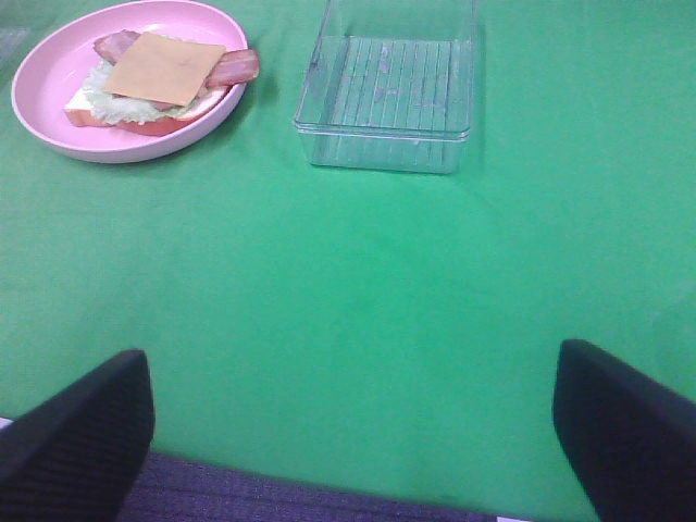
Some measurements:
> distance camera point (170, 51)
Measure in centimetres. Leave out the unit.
47.2
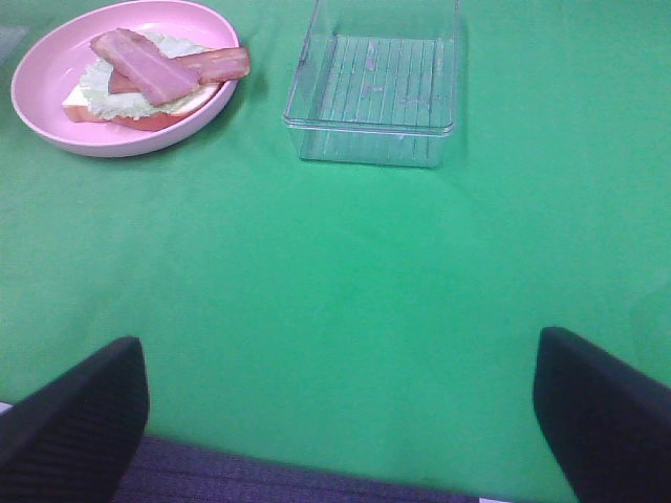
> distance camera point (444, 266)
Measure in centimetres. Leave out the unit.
36.5
